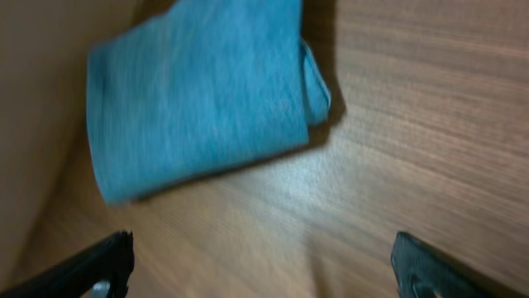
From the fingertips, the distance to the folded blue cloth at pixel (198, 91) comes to 16.7 cm.
